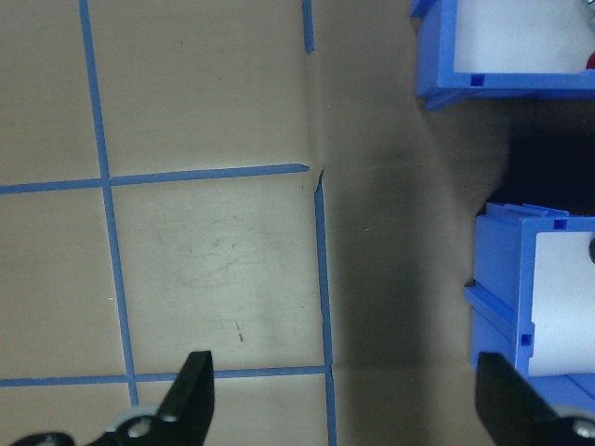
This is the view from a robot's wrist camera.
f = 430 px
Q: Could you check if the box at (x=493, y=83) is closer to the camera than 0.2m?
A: nope
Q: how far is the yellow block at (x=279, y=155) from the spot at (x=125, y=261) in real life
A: not in view
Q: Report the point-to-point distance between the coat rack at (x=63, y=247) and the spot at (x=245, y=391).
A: not in this picture
